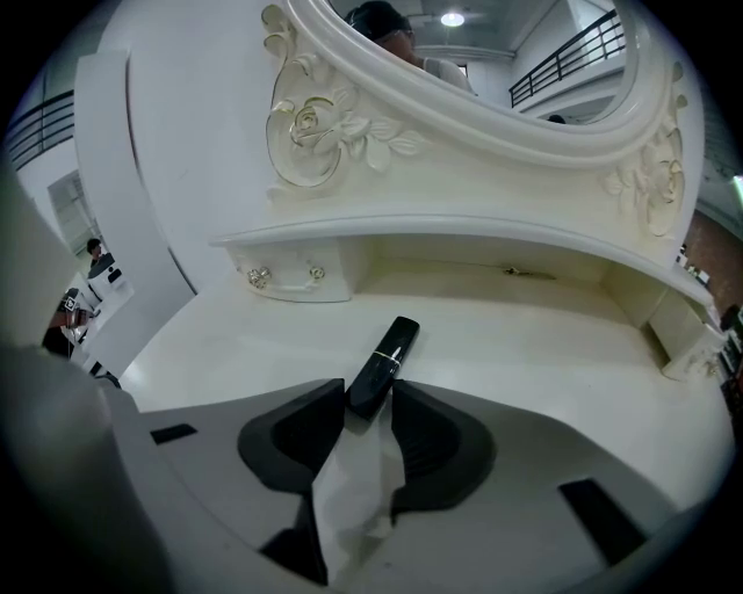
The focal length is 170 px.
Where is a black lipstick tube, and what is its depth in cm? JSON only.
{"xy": [383, 361], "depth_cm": 11.6}
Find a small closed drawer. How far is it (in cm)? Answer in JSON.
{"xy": [286, 279], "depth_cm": 17.1}
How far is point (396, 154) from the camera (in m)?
0.170
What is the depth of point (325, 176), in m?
0.202
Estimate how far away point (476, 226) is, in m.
0.095
